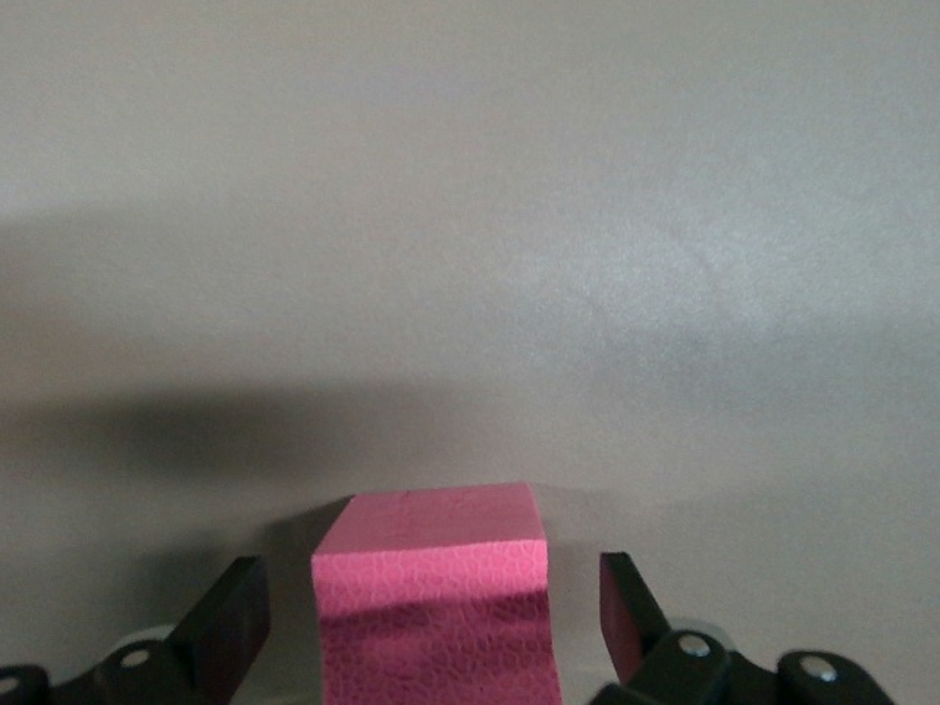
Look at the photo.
Q: What is the current distance between the fingertips and the deep pink block near [435, 595]?
A: 27 mm.
